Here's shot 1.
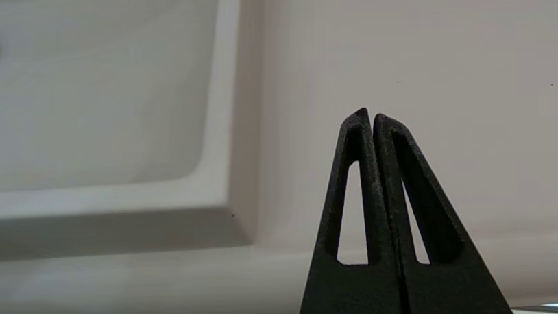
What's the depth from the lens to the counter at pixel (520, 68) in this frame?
27.8 centimetres.
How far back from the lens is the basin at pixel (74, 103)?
38.0 centimetres.
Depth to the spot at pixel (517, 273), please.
21.7 centimetres.
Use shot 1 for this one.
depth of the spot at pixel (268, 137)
28.6 centimetres.
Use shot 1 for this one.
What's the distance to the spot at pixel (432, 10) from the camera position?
31.6 centimetres.
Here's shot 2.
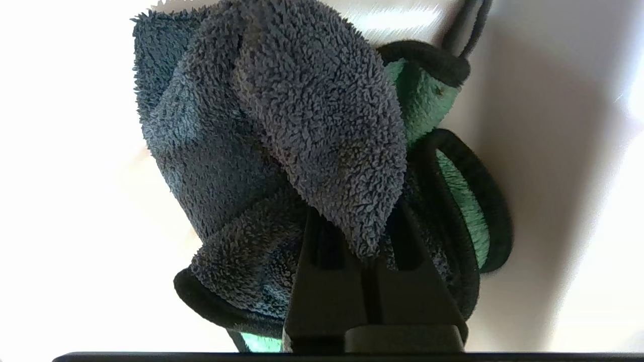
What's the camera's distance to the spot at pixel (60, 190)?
13.4 centimetres.
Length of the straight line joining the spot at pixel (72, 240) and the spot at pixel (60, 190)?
2.5 centimetres.
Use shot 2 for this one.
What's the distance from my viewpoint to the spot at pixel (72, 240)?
14.4 centimetres.
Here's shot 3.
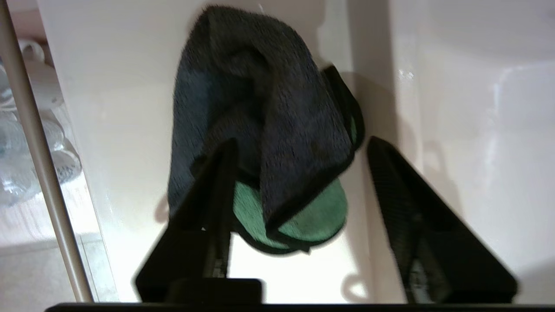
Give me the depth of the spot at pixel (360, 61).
20.4 centimetres.
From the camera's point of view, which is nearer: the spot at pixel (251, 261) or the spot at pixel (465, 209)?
The spot at pixel (251, 261).
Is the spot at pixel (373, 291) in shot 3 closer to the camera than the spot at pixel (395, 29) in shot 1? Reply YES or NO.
YES.
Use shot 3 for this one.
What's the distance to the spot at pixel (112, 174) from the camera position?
21.7 centimetres.
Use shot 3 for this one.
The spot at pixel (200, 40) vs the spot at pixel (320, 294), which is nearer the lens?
The spot at pixel (200, 40).
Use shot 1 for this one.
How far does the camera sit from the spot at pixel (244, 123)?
26.2 centimetres.
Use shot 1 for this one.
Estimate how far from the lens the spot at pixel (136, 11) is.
42.0 centimetres.
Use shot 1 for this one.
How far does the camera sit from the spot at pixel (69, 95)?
38.7 centimetres.
